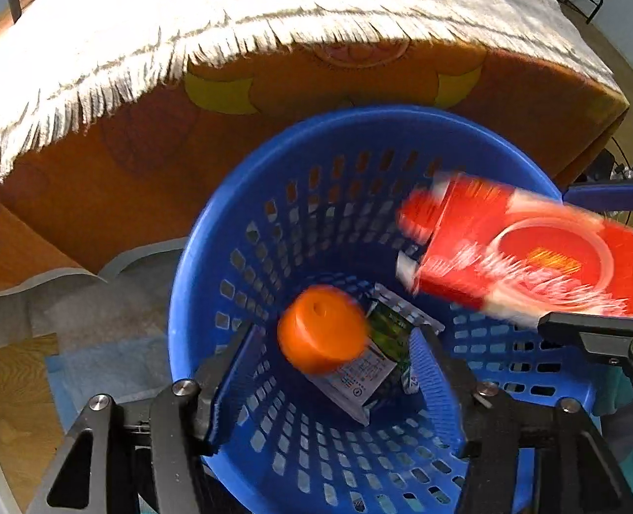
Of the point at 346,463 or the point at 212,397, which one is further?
the point at 346,463

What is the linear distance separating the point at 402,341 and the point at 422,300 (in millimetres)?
60

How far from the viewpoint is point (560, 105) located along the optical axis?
174 mm

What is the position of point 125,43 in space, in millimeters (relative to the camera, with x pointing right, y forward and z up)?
(-92, 94, 99)

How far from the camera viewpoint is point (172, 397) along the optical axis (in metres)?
0.07

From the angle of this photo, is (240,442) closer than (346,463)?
Yes

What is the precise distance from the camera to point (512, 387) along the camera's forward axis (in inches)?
7.33

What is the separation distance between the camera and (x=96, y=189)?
0.14 metres

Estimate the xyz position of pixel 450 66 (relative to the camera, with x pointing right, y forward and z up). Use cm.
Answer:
(7.3, 13.2, 10.6)

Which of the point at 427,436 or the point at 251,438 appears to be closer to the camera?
the point at 251,438

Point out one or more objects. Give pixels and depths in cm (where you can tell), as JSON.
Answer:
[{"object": "wooden floor", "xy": [21, 412]}, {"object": "green wrapper", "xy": [384, 334], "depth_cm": 32.0}]

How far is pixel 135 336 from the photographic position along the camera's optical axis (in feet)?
1.14

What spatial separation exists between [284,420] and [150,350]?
239mm

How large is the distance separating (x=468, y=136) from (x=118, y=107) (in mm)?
188

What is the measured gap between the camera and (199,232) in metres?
0.12

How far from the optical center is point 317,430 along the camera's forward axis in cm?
24.5

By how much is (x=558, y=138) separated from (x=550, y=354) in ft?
0.74

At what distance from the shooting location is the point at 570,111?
0.599ft
